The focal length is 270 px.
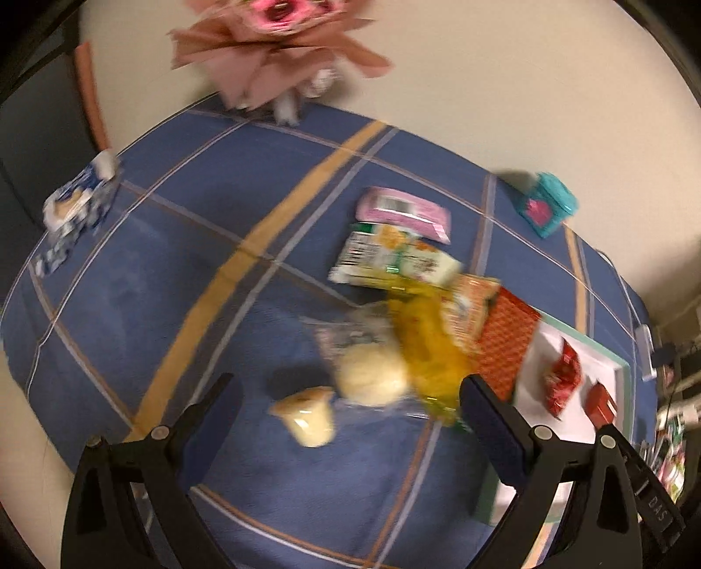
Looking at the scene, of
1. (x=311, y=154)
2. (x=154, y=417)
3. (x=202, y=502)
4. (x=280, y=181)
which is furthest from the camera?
(x=311, y=154)

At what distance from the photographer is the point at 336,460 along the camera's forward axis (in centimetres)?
18.6

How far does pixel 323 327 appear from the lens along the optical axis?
196 millimetres

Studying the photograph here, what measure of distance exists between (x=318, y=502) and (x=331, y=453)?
44 mm

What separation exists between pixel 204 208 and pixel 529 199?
0.475m

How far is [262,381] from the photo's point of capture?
0.673ft

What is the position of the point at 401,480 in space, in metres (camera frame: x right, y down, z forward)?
(0.043, 0.149, 0.185)

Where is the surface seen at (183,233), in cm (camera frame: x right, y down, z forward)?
(-18.6, -7.5, 25.5)

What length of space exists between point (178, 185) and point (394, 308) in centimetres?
32.3

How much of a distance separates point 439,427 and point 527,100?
0.501 meters

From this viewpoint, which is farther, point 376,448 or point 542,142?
point 542,142

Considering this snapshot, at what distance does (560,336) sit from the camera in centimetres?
26.4

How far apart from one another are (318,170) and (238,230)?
0.140 meters

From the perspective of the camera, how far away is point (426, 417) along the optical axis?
0.698ft

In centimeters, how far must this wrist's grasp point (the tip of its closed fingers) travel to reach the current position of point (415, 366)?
6.4

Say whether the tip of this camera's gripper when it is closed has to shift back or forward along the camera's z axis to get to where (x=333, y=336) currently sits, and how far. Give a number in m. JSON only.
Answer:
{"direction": "forward", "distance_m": 0.060}

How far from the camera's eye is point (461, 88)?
0.323 meters

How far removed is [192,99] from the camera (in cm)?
40.8

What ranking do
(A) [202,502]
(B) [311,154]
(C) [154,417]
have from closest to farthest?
1. (A) [202,502]
2. (C) [154,417]
3. (B) [311,154]

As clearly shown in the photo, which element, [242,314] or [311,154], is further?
[311,154]

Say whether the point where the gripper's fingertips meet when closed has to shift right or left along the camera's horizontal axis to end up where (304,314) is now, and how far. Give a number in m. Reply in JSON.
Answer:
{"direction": "left", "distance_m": 0.040}

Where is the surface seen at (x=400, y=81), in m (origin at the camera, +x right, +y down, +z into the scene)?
(0.091, -0.391, 0.358)

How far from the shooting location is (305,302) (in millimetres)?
243

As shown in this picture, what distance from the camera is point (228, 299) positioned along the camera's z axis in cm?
23.1

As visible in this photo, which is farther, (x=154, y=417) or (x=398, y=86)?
(x=398, y=86)

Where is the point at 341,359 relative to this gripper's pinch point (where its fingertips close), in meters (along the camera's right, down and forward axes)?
(-0.005, 0.006, 0.056)

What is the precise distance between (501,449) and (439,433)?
157 millimetres
